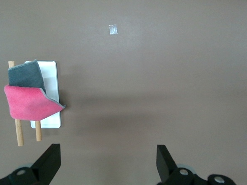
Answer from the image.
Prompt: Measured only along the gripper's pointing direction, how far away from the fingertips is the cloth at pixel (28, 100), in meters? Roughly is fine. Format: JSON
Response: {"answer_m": 0.27}

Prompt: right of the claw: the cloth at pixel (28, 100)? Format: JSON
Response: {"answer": false}

